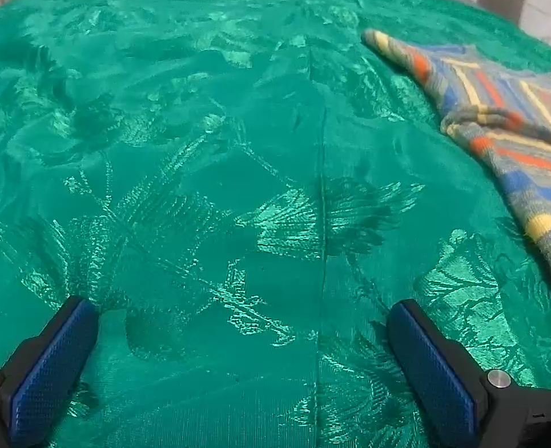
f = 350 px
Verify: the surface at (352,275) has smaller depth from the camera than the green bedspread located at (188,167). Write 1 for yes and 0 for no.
1
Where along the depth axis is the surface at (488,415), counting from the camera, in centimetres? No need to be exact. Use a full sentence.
From the viewpoint of this photo, the surface at (488,415) is 5 centimetres away.
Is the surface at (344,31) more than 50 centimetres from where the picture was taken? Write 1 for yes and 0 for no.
0
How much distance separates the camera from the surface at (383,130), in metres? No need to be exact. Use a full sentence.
Along the camera's viewing axis, the surface at (383,130) is 0.16 metres out.
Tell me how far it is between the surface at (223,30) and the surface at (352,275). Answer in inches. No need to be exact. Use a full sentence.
The actual distance between the surface at (223,30) and the surface at (352,275) is close to 10 inches.
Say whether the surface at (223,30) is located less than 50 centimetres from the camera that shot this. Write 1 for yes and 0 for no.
1
